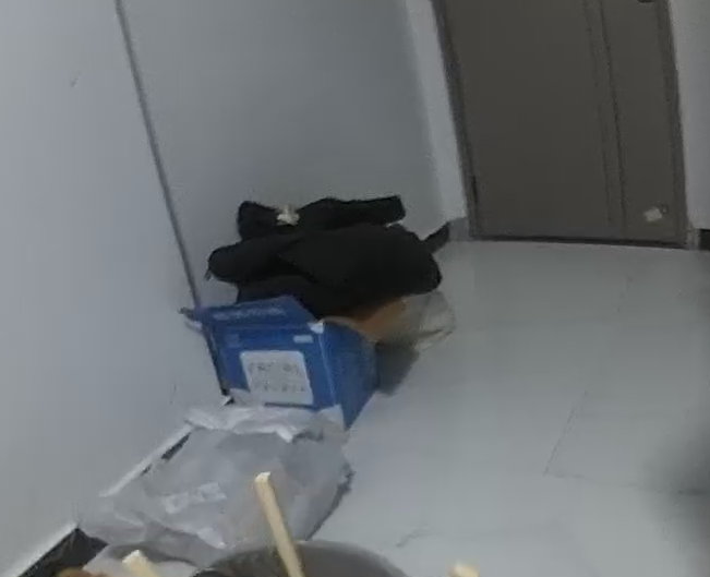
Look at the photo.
**how far is it point 360,528 to point 314,443
1: 0.19 meters 2: 0.03 meters 3: 0.06 meters 4: 0.11 meters**
1

**Distance between point 508,226 and point 437,142 please
1: 0.43 meters 2: 0.64 meters 3: 0.96 meters**
1

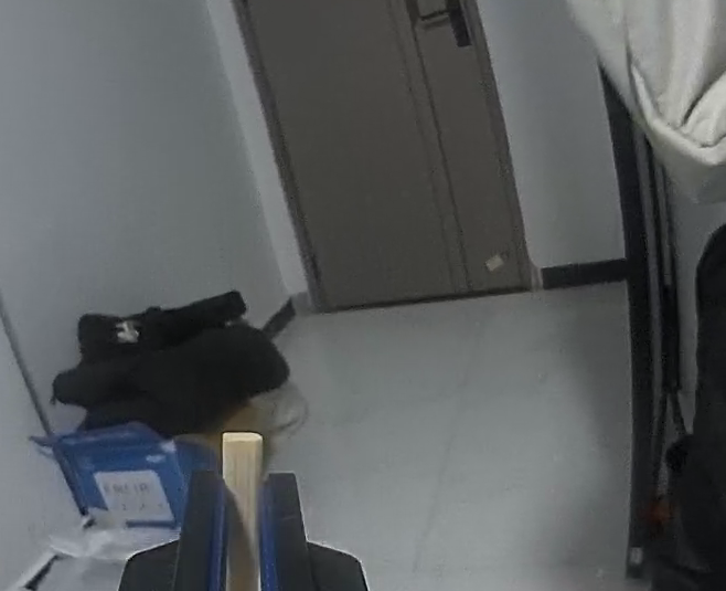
**how far is it point 483,379 to point 158,451
1: 0.95 meters 2: 4.46 meters 3: 2.06 meters 4: 9.68 meters**
1

**Distance between point 175,192 and point 160,24 please
1: 0.11 meters 2: 0.19 meters 3: 0.33 meters 4: 0.56 meters**
4

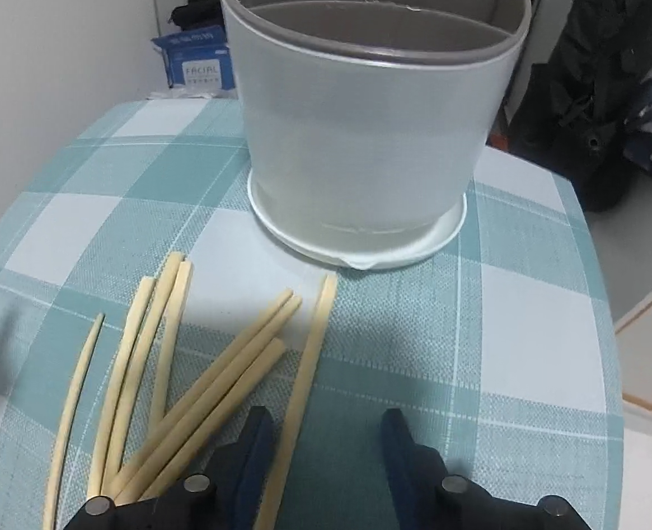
**how far is it point 299,296 to point 272,93
1: 0.03 meters 2: 0.08 meters 3: 0.14 meters 4: 0.05 meters**
2

**Distance between point 366,187 and point 169,343 please
1: 0.04 meters 2: 0.21 meters 3: 0.45 meters 4: 0.10 meters**
4

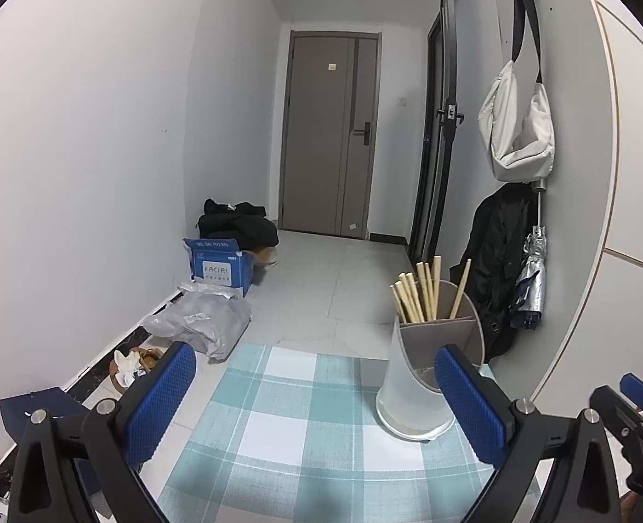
**how far is it point 323,65 to point 371,129
1: 0.77 meters 2: 1.39 meters**
1

**Distance between point 127,397 and point 299,219 please
1: 4.73 meters 2: 2.71 meters**
2

